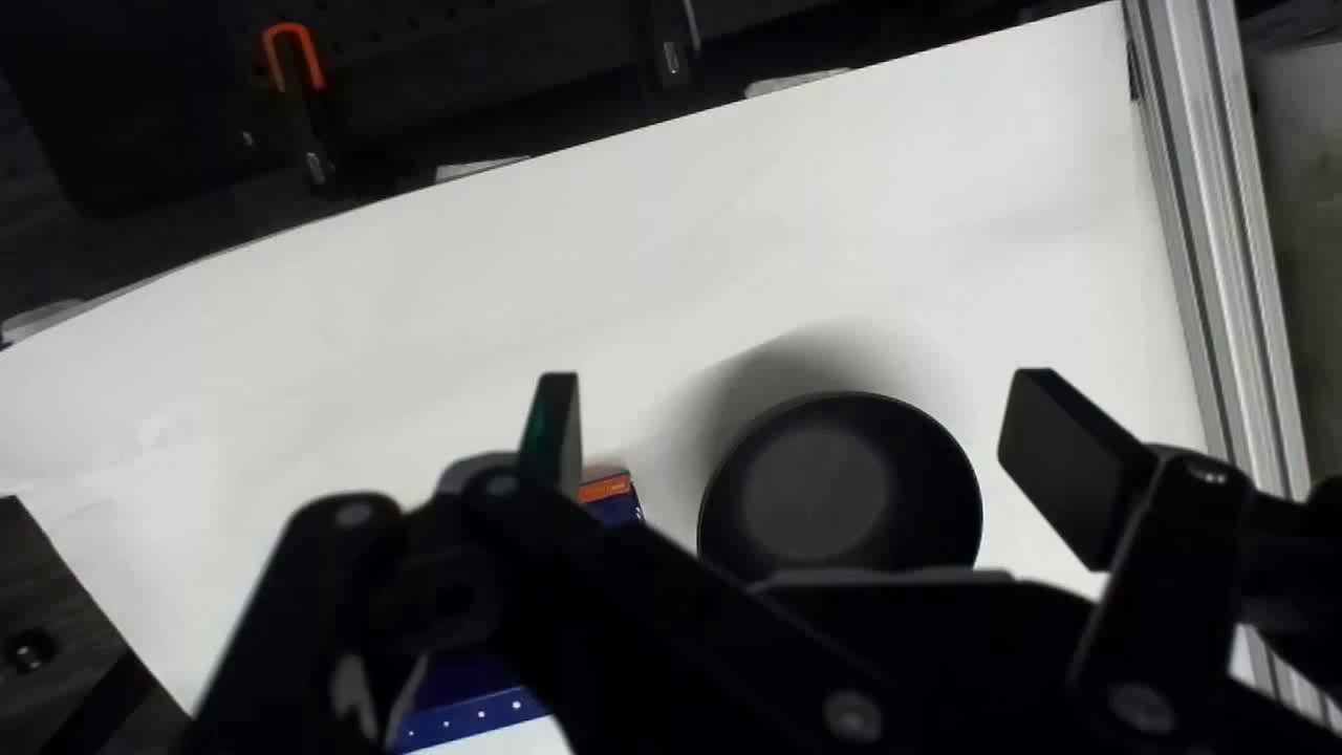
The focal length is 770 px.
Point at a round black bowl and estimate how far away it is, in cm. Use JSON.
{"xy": [839, 483], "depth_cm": 49.9}
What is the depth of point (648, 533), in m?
0.095
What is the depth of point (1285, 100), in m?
0.427
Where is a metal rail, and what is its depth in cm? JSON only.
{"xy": [1216, 211], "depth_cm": 44.2}
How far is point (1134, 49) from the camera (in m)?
0.451
